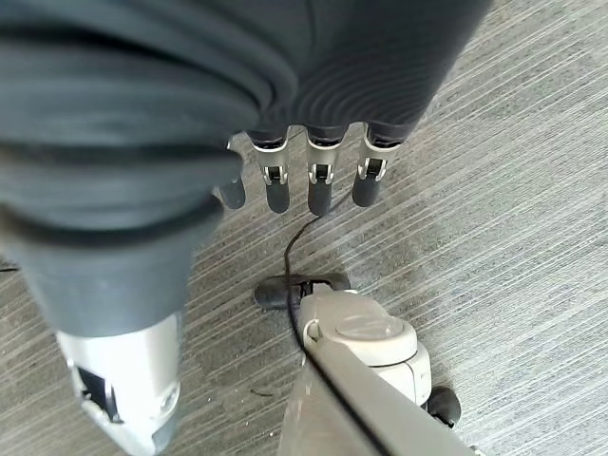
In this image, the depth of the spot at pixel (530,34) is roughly 0.53 m.
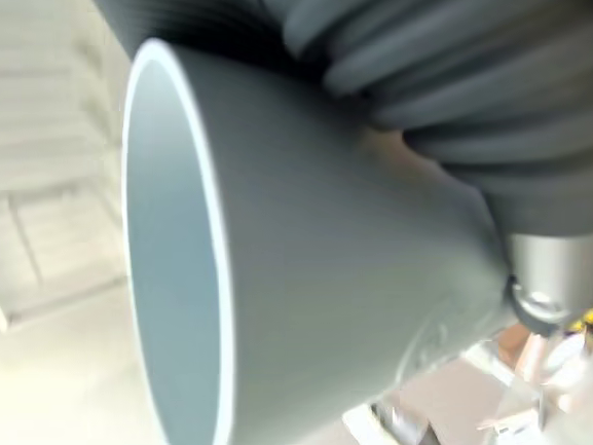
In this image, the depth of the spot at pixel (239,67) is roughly 0.07 m.
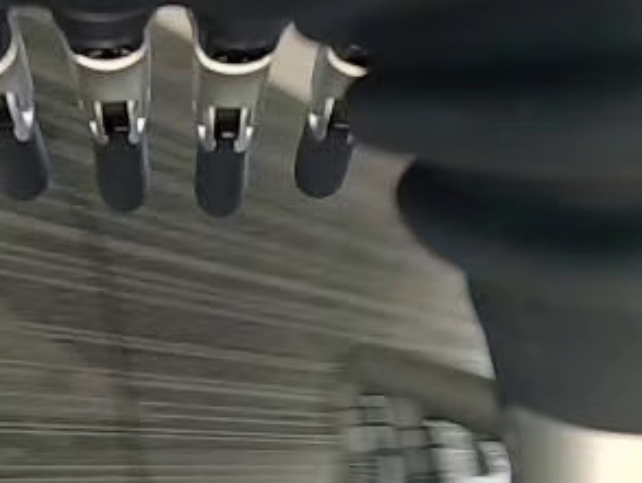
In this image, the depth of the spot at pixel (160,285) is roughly 0.81 m.
